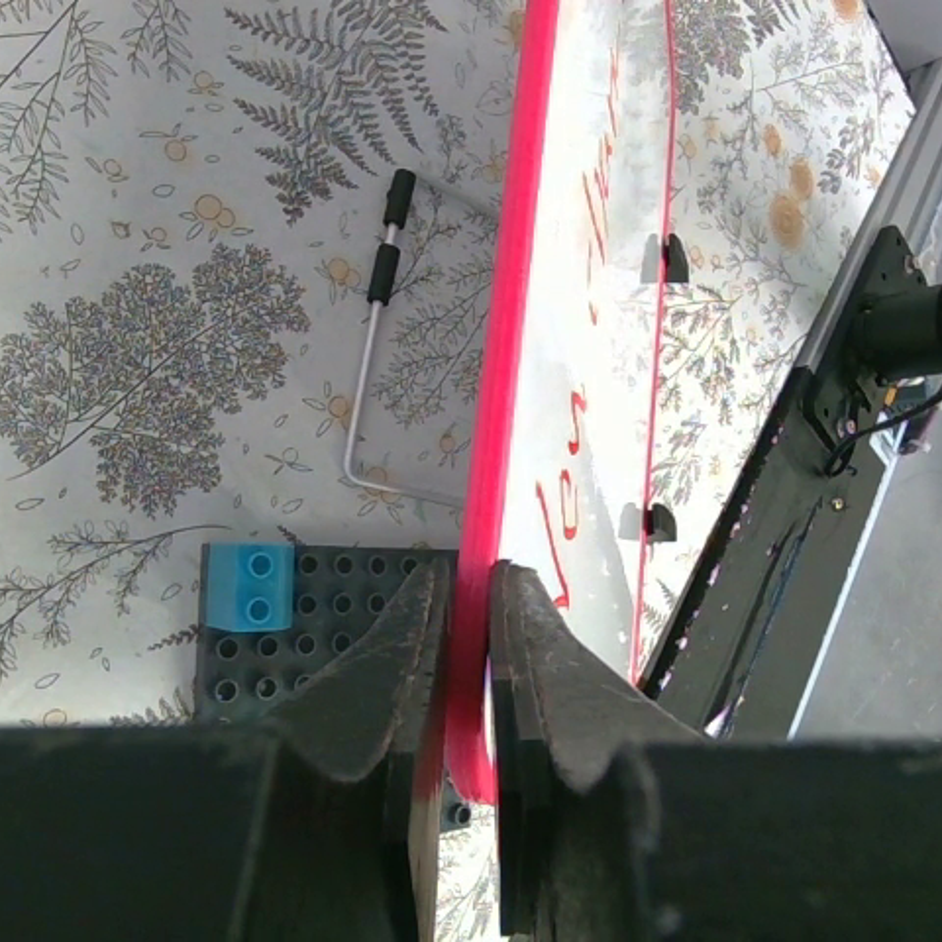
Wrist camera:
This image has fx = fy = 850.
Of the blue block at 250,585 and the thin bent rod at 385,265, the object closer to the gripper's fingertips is the blue block.
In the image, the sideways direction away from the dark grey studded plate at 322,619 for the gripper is right.
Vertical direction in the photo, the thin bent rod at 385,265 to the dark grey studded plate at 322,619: down.
